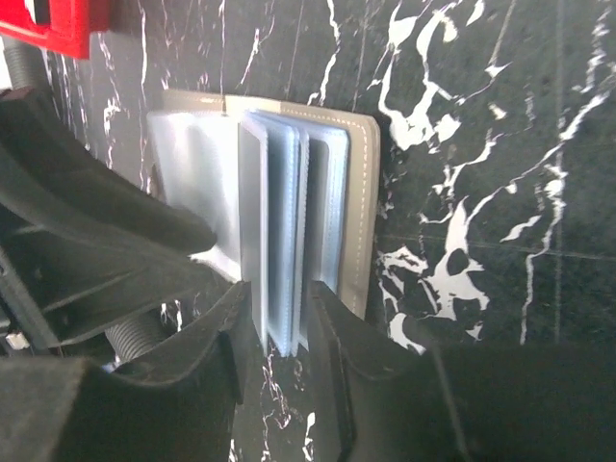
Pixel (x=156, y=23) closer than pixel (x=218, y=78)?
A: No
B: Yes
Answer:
A
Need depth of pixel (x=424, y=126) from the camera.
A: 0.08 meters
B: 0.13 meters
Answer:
B
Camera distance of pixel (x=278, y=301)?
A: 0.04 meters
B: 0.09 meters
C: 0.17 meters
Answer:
C
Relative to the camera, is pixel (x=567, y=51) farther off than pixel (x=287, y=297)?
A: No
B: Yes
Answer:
A
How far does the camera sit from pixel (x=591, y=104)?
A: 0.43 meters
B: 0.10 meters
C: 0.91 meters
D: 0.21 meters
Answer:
B
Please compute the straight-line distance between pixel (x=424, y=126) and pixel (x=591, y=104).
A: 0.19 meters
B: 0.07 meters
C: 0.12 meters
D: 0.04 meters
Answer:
D
